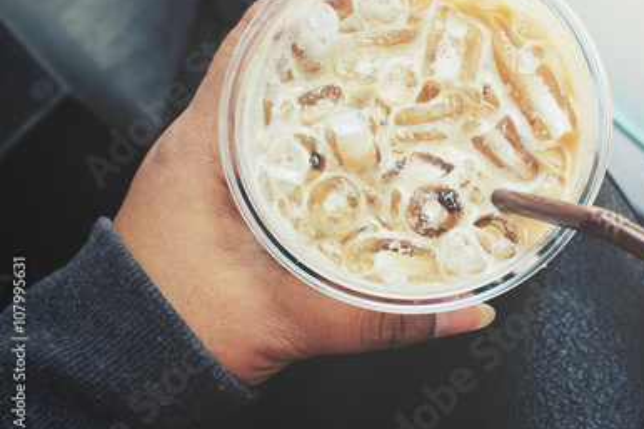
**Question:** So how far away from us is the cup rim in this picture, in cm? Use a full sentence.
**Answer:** In this image, the depth of the cup rim is roughly 21.8 centimeters.

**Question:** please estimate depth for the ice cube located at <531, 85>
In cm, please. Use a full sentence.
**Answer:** Seen from the camera, the ice cube located at <531, 85> lies at a depth of 22.6 centimeters.

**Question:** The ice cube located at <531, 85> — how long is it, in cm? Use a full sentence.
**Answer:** At full length, the ice cube located at <531, 85> measures close to 3.5 centimeters.

